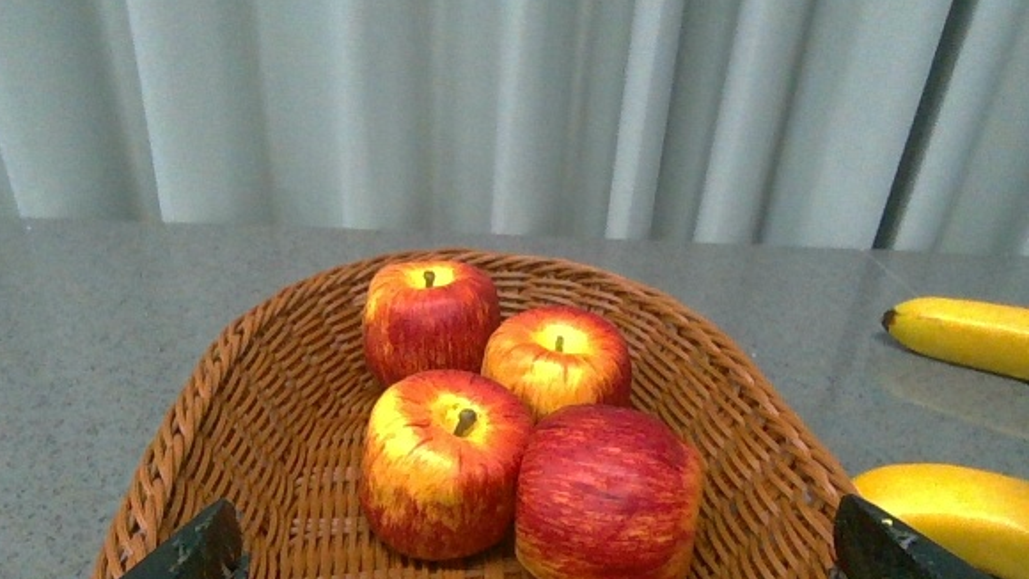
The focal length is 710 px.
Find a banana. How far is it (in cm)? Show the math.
Position in the image: (980, 334)
Opposite edges: (953, 360), (963, 299)
Span in the image = √((963 − 953)² + (360 − 299)²) = 62 px
Real span ≈ 3.9 cm
Distance = focal length × real span / span in the image = 710 × 3.9 / 62 = 44.7 cm
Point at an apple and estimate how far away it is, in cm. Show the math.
Position in the image: (609, 485)
Opposite edges: (517, 492), (696, 520)
Span in the image = √((696 − 517)² + (520 − 492)²) = 181 px
Real span ≈ 5.9 cm
Distance = focal length × real span / span in the image = 710 × 5.9 / 181 = 23.1 cm
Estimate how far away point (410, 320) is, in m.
0.326
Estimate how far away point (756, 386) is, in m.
0.293
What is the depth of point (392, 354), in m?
0.333
